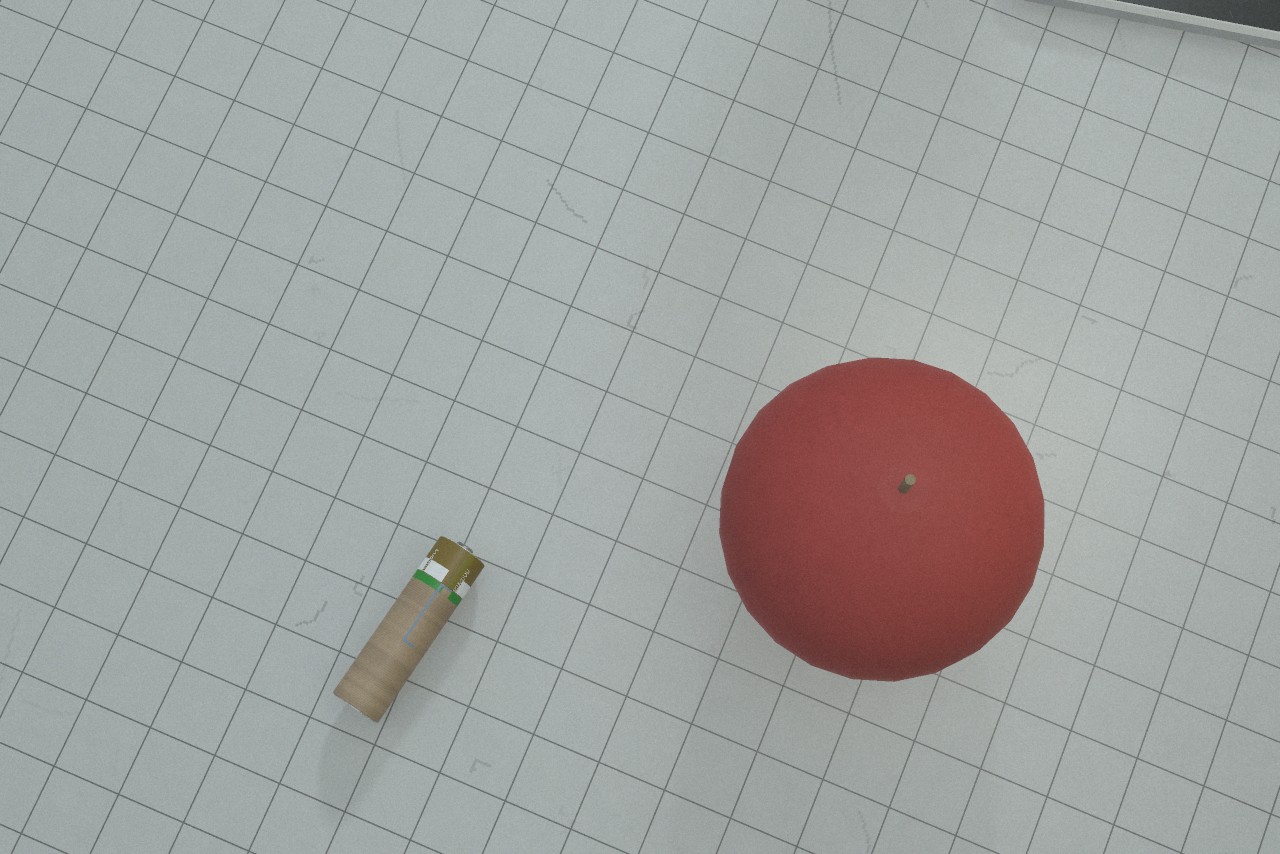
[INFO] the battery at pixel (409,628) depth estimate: 0.495 m
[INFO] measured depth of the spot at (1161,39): 0.554 m
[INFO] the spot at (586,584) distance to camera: 0.513 m
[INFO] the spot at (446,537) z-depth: 0.504 m
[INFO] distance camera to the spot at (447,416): 0.523 m
